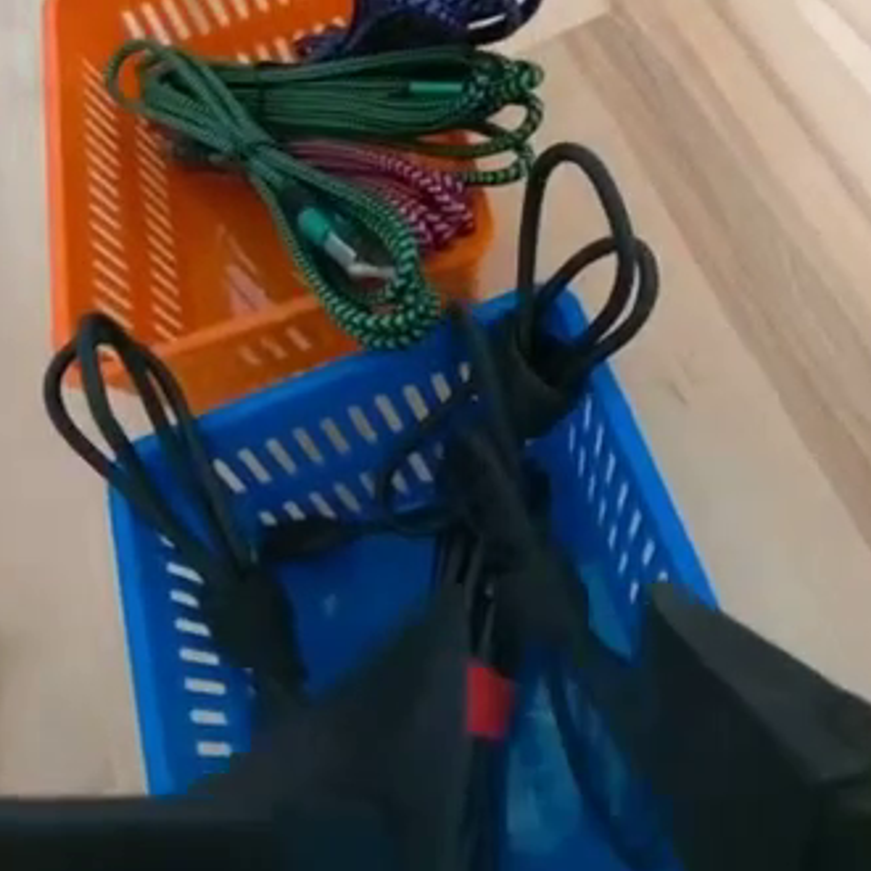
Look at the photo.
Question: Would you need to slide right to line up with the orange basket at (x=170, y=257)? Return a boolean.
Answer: false

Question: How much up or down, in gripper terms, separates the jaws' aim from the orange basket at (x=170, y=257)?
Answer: 24 mm up

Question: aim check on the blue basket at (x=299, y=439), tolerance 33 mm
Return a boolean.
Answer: false

